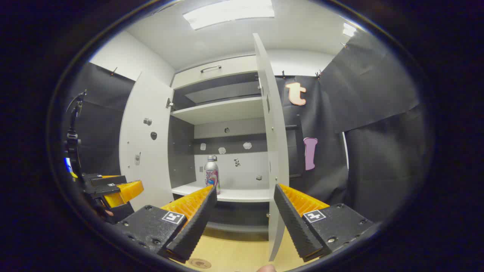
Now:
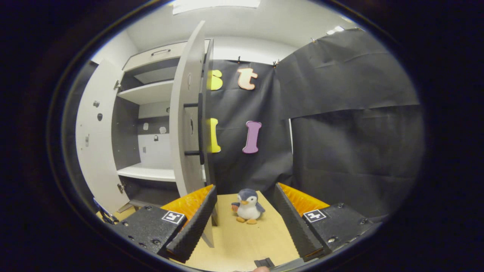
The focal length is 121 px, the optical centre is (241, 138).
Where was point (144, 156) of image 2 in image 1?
[200, 175]
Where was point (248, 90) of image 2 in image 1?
[300, 106]
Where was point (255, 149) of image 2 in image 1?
[312, 166]
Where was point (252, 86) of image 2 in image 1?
[303, 101]
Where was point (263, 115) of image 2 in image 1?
[318, 131]
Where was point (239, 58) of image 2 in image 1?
[283, 73]
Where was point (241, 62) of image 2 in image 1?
[286, 77]
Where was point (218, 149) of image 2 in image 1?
hidden
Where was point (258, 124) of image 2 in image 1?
[315, 140]
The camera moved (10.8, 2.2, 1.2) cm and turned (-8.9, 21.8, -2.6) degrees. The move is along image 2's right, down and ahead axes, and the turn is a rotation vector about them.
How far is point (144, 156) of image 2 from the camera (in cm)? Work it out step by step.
In image 1: (200, 175)
Lens distortion: too large to triangulate
Depth by eye ≈ 61.2 cm
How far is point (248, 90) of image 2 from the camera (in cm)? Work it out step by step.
In image 1: (300, 106)
Lens distortion: too large to triangulate
Depth by eye ≈ 105.5 cm
